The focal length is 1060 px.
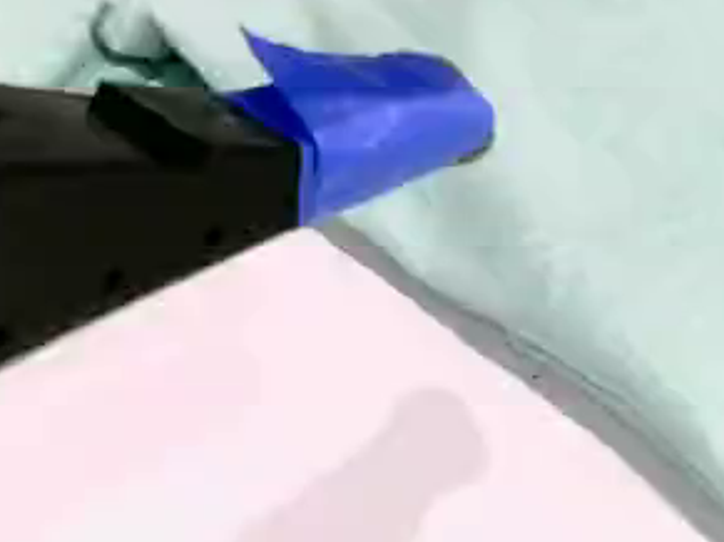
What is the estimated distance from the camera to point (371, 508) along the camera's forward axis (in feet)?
0.460

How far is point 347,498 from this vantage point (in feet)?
0.465

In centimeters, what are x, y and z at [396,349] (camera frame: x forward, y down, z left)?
(15.7, 1.2, -0.5)

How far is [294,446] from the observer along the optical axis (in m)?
0.148

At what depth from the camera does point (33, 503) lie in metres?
0.150

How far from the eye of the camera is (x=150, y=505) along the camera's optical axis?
0.147 metres

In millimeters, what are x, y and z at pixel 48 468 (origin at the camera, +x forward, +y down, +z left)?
(153, 26, 38)

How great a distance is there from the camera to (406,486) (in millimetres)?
141

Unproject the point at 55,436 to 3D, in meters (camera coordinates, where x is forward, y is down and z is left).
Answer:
(0.157, 0.023, 0.038)

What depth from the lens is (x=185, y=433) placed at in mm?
153

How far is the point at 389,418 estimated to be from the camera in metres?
0.148

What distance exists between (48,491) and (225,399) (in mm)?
23

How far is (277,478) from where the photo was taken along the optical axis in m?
0.146
